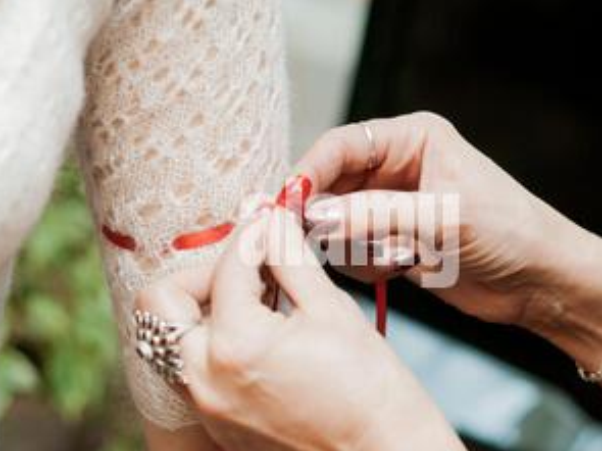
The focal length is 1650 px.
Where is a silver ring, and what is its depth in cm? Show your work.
Position in the image: (160, 345)
Endpoints: (139, 311), (180, 382)
Span in pixels = √((180 − 139)² + (382 − 311)²) = 82 px
Physical span ≈ 3.4 cm
Distance = focal length × physical span / span in pixels = 1650 × 3.4 / 82 = 68.4 cm
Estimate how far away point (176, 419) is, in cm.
74.8
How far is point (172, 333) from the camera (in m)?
0.672
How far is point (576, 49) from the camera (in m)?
1.211
